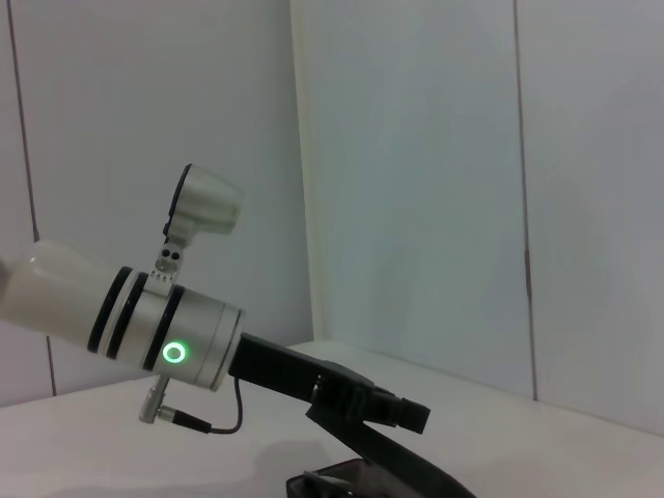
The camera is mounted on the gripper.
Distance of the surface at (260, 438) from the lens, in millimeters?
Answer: In camera coordinates, the surface at (260, 438) has a depth of 599 millimeters.
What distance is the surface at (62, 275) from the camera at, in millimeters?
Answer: The surface at (62, 275) appears at a camera distance of 357 millimeters.
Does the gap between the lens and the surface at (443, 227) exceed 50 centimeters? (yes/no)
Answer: Yes.
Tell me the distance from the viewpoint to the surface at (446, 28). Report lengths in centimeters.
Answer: The distance between the lens and the surface at (446, 28) is 67.8 centimeters.
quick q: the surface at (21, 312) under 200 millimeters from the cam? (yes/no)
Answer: No.
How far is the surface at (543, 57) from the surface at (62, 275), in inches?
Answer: The distance of the surface at (543, 57) from the surface at (62, 275) is about 17.7 inches.
